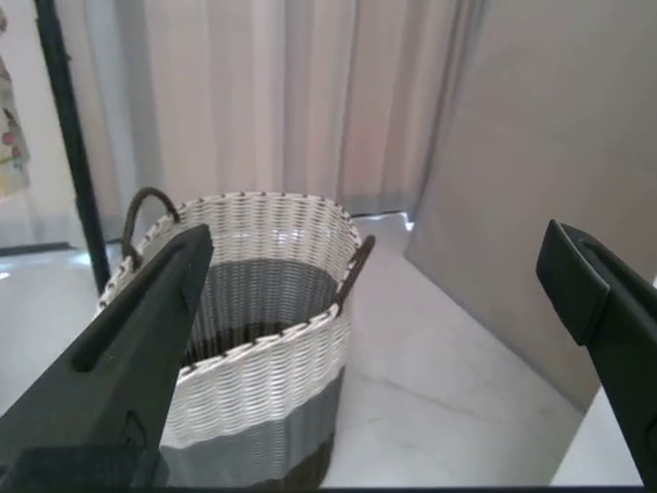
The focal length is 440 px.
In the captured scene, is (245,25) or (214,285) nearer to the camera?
(214,285)

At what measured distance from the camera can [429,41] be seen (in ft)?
5.035

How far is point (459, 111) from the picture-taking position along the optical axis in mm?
1325

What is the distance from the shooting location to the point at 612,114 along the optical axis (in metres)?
0.920

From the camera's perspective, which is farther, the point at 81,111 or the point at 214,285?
the point at 81,111

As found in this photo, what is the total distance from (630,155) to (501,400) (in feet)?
1.980

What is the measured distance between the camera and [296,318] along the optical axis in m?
0.970

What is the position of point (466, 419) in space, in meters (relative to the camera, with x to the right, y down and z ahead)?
(0.303, 0.381, 0.962)

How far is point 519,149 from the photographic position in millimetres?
1134

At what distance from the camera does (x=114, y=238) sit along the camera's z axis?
142.2 cm

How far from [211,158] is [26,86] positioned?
51.7 cm

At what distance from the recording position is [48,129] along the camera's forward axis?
4.209 ft

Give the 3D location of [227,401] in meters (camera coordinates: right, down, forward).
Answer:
(-0.117, 0.181, 0.518)

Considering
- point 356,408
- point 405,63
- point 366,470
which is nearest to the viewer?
point 366,470

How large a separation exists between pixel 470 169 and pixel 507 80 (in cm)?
25.9

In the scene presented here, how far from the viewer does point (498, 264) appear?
1204mm

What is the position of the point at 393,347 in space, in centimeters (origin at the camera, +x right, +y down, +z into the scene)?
(17.0, 26.2, 115.1)

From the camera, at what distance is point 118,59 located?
46.17 inches

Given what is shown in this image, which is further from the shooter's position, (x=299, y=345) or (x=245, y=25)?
(x=245, y=25)

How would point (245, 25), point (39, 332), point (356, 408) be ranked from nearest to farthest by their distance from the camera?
point (356, 408), point (39, 332), point (245, 25)

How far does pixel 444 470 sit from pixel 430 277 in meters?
0.703

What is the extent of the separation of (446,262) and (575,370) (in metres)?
0.497

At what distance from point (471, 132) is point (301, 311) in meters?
0.743
